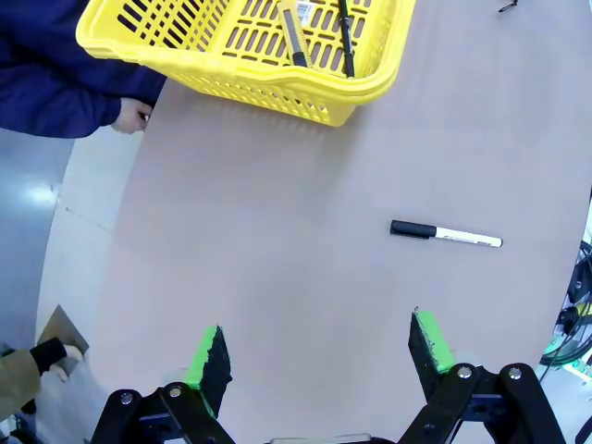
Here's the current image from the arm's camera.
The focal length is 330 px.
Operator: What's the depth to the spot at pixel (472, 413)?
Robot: 9 cm
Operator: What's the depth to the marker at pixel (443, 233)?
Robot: 35 cm
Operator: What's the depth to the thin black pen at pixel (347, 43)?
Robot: 35 cm
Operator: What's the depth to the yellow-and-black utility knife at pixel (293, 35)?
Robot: 35 cm
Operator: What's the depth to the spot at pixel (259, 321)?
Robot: 38 cm
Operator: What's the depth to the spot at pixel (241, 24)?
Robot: 37 cm
